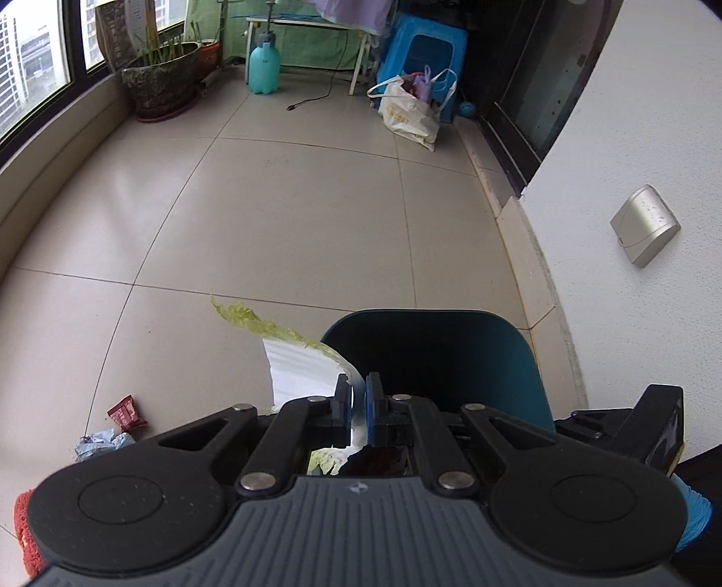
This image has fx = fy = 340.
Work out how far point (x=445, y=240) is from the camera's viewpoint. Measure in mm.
778 mm.
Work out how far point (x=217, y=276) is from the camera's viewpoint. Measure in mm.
609 mm.
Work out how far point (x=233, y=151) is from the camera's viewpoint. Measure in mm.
841 mm.
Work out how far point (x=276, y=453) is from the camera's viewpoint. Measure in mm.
68 mm.
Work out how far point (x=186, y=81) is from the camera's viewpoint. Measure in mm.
865 mm.
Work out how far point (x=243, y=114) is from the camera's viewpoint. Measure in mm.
966 mm.
